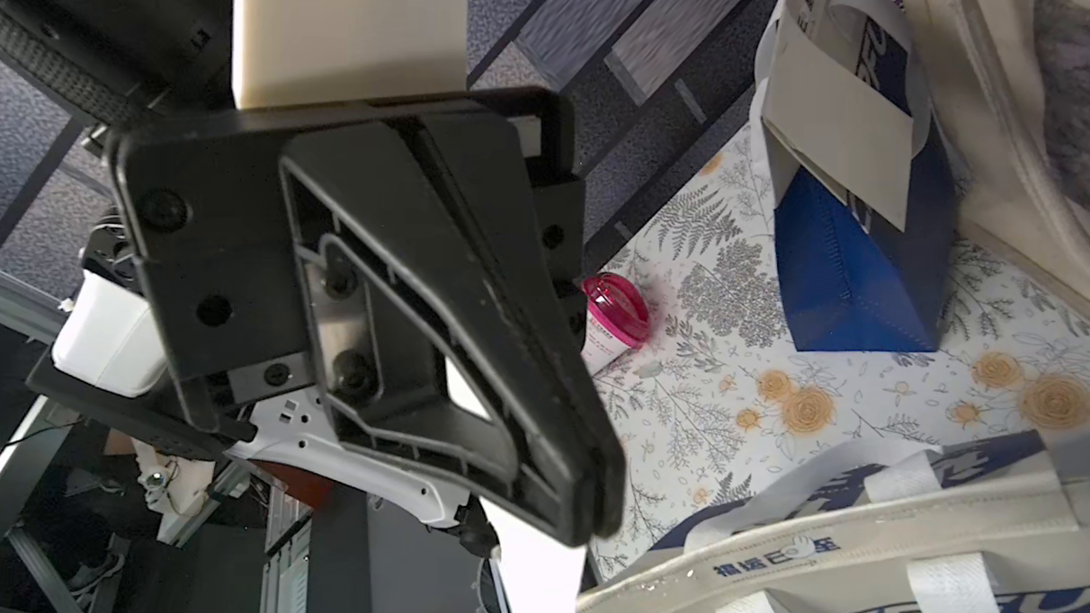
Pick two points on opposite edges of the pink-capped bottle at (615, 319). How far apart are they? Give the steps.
Actual size ~ 9.5 cm
Endpoints: (615, 359), (616, 274)
Apparent size = sqrt((616 - 615)**2 + (359 - 274)**2) = 85 px
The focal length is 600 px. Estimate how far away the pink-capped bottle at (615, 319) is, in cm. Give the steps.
Depth = focal length * actual size / apparent size = 600 * 9.5 / 85 = 67.1 cm
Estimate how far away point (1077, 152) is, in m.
0.37
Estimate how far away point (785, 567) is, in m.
0.25
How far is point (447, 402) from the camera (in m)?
0.13
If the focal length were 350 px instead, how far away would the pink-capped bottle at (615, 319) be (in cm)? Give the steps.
Depth = focal length * actual size / apparent size = 350 * 9.5 / 85 = 39.1 cm
